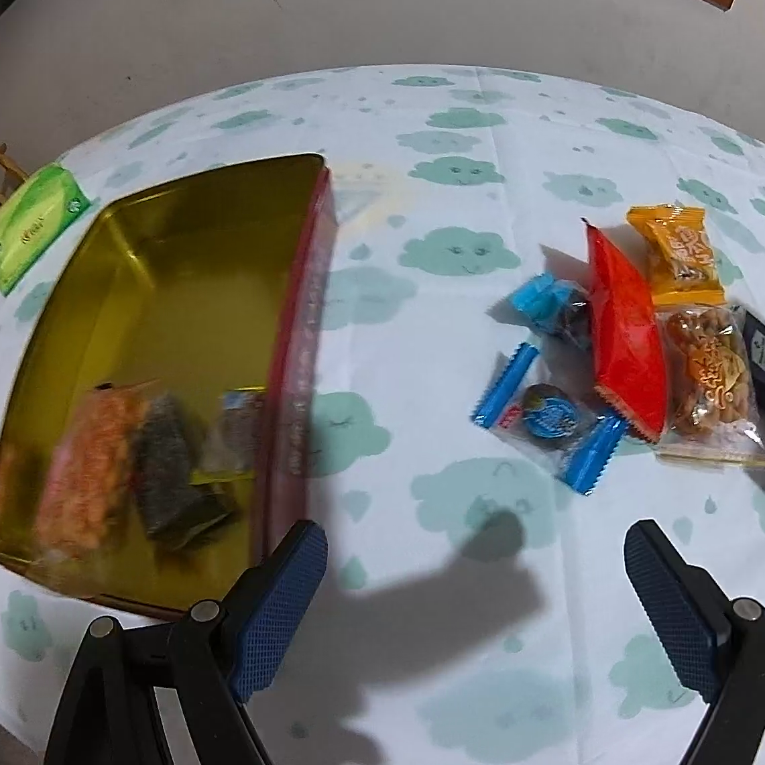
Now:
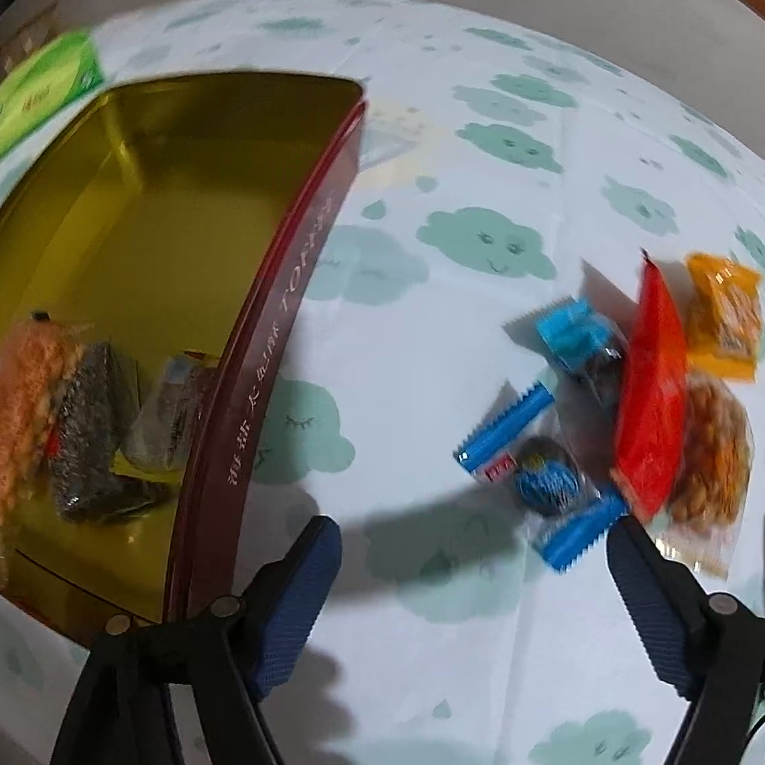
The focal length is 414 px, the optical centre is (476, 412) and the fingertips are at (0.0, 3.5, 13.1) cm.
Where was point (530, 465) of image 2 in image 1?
[533, 406]
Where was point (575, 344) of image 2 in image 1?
[545, 306]
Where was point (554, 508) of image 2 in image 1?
[564, 436]
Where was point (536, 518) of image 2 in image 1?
[553, 452]
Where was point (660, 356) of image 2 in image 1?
[615, 294]
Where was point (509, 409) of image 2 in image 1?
[506, 369]
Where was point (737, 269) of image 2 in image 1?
[679, 212]
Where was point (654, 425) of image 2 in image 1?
[623, 347]
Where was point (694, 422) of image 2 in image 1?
[671, 345]
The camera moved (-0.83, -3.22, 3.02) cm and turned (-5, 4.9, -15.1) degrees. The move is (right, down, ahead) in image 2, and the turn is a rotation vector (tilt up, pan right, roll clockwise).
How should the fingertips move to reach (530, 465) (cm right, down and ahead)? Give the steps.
Same point in image 1: (533, 406)
Lens distortion: small
Without the rotation = (533, 406) rotated by (5, -4.9, 15.1) degrees = (502, 381)
Parallax in y = 381 − 465 = -84 px
Pixels from centre = 381 − 412 = -31 px
Depth = (focal length × move down − pixels from centre × move ahead) ÷ parallax = (414 × (-3.22) − (-31) × 3.02) ÷ (-84) = (-1333.08 − (-93.62)) ÷ (-84) = -1239.46 ÷ (-84) = 14.8 cm
Right of the camera = (x − centre x) × depth ÷ focal length = (530 − 476) × 14.8 ÷ 414 = 1.9 cm
Down from the camera = (y − centre y) × depth ÷ focal length = (465 − 412) × 14.8 ÷ 414 = 1.9 cm
Offset = (right, down, depth) − fingertips = (1.9, 1.9, 14.8) − (0.0, 3.5, 13.1) = (1.9, -1.6, 1.7) cm
Would the fingertips close on that exact spot? no
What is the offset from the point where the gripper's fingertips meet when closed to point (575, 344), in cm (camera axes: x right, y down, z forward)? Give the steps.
Same point in image 1: (545, 306)
Lens distortion: small
Without the rotation = (545, 306) rotated by (5, -4.9, 15.1) degrees = (541, 286)
Parallax in y = 286 − 344 = -58 px
Pixels from centre = 286 − 412 = -126 px
Depth = (focal length × move down − pixels from centre × move ahead) ÷ parallax = (414 × (-3.22) − (-126) × 3.02) ÷ (-58) = (-1333.08 − (-380.52)) ÷ (-58) = -952.56 ÷ (-58) = 16.4 cm
Right of the camera = (x − centre x) × depth ÷ focal length = (575 − 476) × 16.4 ÷ 414 = 3.9 cm
Down from the camera = (y − centre y) × depth ÷ focal length = (344 − 412) × 16.4 ÷ 414 = -2.7 cm
Offset = (right, down, depth) − fingertips = (3.9, -2.7, 16.4) − (0.0, 3.5, 13.1) = (3.9, -6.2, 3.3) cm
Would the fingertips close on that exact spot? no
